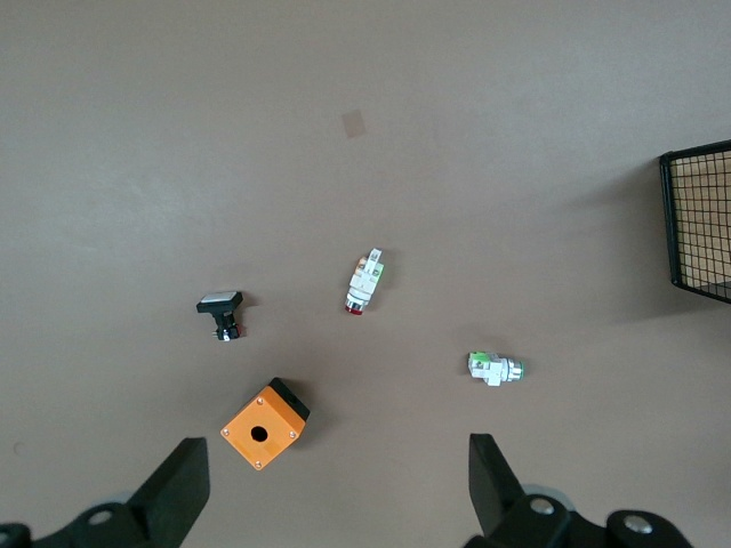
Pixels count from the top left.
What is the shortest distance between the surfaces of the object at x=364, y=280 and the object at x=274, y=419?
0.14 metres

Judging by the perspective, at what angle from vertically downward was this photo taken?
12 deg

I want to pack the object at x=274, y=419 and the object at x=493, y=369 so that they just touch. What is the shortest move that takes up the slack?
0.22 metres

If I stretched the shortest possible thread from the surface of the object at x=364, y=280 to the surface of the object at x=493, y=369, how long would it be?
0.14 metres

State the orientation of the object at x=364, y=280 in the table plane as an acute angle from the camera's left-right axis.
69 deg

